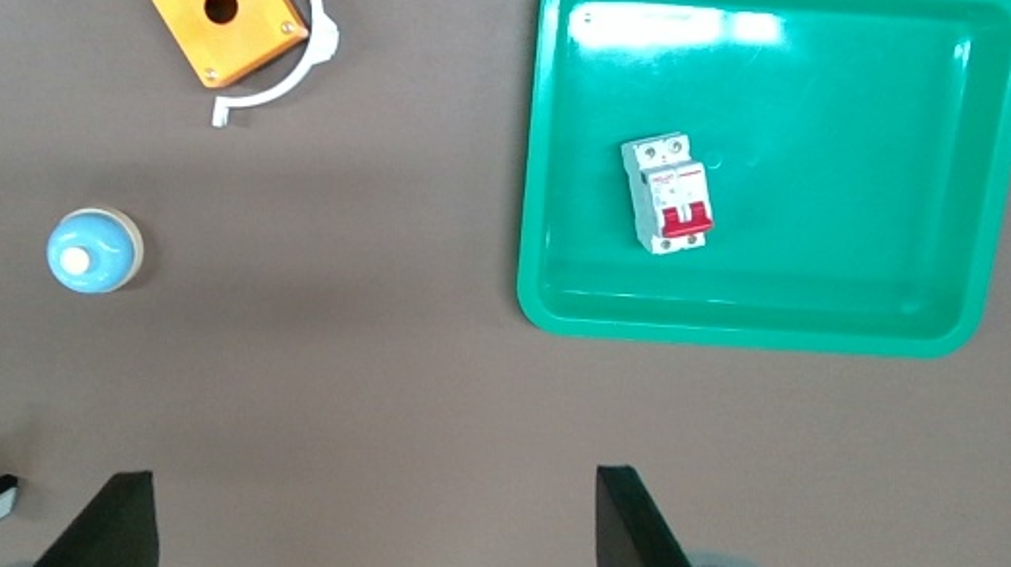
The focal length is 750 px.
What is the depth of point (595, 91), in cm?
53.2
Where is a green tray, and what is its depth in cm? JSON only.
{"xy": [808, 33], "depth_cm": 52.1}
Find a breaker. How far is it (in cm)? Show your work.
Location: (667, 192)
Edges: (632, 200), (706, 186)
Apparent size = √((706 - 632)² + (200 - 186)²) = 75 px
Actual size ≈ 5.2 cm
Distance from the camera = focal length · actual size / apparent size = 750 · 5.2 / 75 = 52.0 cm
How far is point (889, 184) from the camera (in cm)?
53.8
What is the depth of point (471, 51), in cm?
53.0
